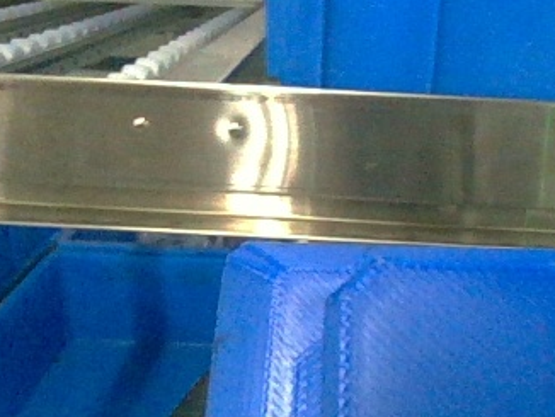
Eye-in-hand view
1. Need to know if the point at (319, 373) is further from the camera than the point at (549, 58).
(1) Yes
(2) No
2
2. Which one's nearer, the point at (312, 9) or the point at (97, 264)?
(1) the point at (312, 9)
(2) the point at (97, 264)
1
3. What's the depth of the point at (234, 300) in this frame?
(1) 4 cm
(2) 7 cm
2
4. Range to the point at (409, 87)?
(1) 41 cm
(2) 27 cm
1
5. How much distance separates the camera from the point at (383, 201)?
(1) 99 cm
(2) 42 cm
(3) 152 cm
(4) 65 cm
2
